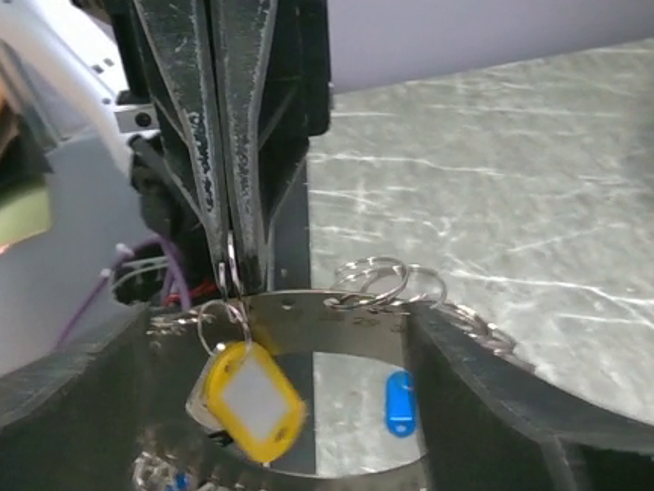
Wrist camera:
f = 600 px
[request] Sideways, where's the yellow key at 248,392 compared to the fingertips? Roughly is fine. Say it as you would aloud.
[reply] left: eight millimetres
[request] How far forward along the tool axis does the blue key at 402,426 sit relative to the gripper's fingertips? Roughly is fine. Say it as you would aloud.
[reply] eighty-one millimetres
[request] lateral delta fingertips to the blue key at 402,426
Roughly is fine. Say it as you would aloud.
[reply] right: seventy-six millimetres
